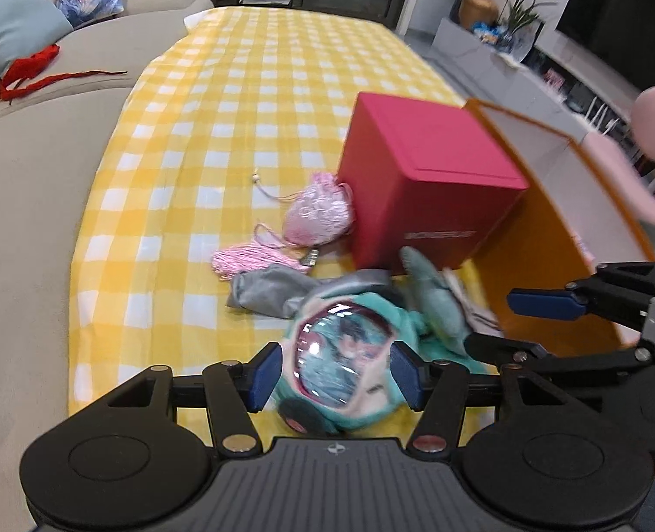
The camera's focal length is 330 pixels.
[request] How far off is the point at (x=442, y=143) from whoever took this picture in inches? Tell me briefly.
[reply] The depth is 8.5 inches.
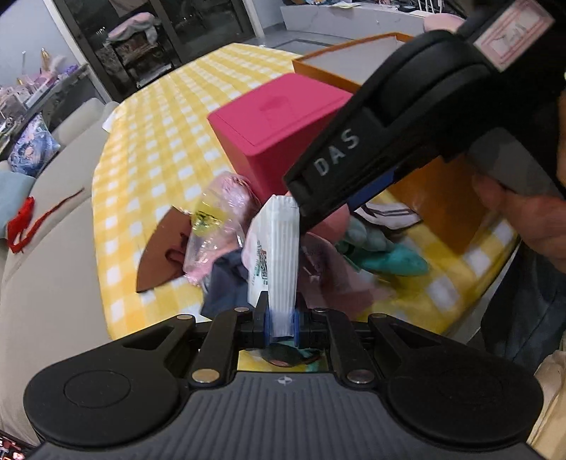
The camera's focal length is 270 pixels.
[request] How far off is the point at (x=330, y=26) from whoever took this picture in inches? Tell me briefly.
[reply] The depth is 64.3 inches.
